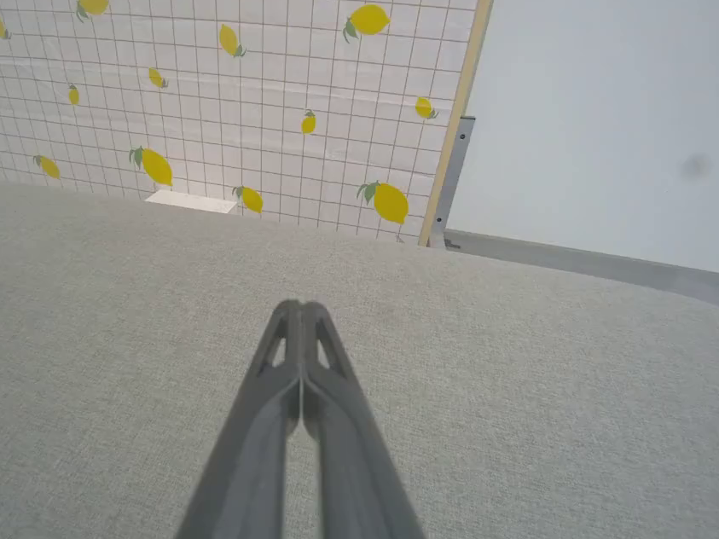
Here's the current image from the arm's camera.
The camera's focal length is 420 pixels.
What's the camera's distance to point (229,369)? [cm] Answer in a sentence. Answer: Point (229,369) lies at roughly 28.6 centimeters from the camera.
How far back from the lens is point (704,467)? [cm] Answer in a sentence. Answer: From the lens, point (704,467) is about 29.3 centimeters away.
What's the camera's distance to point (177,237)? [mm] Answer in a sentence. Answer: In camera coordinates, point (177,237) has a depth of 428 millimeters.
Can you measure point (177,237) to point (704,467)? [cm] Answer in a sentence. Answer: The distance from point (177,237) to point (704,467) is 45.8 centimeters.
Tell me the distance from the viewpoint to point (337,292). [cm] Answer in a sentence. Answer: Point (337,292) has a depth from the camera of 38.6 centimeters.
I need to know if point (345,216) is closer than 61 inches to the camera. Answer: Yes.
